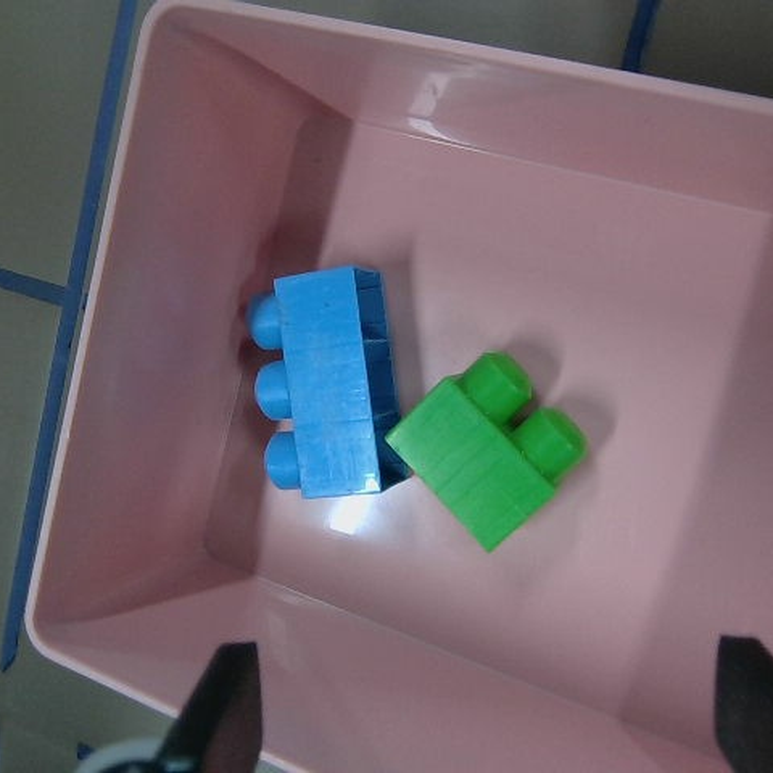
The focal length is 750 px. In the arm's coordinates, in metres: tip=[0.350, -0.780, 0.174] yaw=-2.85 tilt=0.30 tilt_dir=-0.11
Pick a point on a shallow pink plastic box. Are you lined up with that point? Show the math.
Shallow pink plastic box: at (706, 266)
Spot straight below the gripper: (566, 520)
Gap right in the image ≈ 0.058 m
Gap up in the image ≈ 0.104 m
Image right, in the arm's axes = (cos(yaw), sin(yaw)) = (cos(-2.85), sin(-2.85)) = (-0.958, -0.287)
Image up, in the arm's axes = (-sin(yaw), cos(yaw)) = (0.287, -0.958)
Move = gap right × image right + gap up × image up = 0.058 × (-0.958, -0.287) + 0.104 × (0.287, -0.958) = (-0.026, -0.116) m
New position = tip + move = (0.350, -0.780) + (-0.026, -0.116) = (0.324, -0.896) m
Length of the move = √((-0.026)² + (-0.116)²) = 0.119 m
Lined up (within 0.02 m)? 0.119 ≥ 0.02, so no
